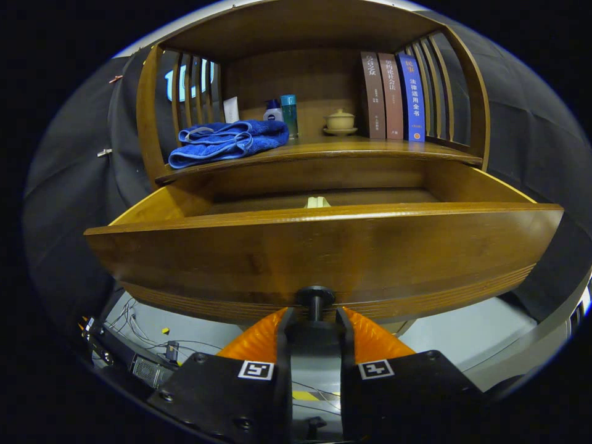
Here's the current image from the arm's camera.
Question: Using depth, how far is the wooden drawer at 325,246 from point 281,370 (inches)?
Answer: approximately 3.0 in

Question: How far is the folded blue towel at 229,142 located from point 326,379 (inches)?
Answer: approximately 29.7 in

Question: How far away from the viewer does the dark drawer knob at 316,296 sit (inches)?
Answer: approximately 4.8 in

Question: what's the real distance the countertop at 338,148 to the dark drawer knob at 316,296
[inches]
Answer: approximately 8.4 in

Question: Point 192,207 from point 194,319, distance (inches)?
Answer: approximately 34.4 in

Question: Which object, the wooden drawer at 325,246 or the folded blue towel at 229,142, has more distance to the camera?
Answer: the folded blue towel

